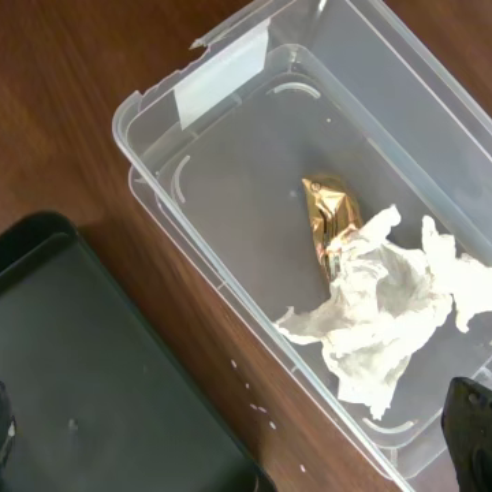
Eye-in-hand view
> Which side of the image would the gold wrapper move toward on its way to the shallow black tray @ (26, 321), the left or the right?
left
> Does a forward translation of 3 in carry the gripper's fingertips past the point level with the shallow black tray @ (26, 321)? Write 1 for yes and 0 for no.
0
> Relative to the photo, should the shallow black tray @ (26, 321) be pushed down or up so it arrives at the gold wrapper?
up
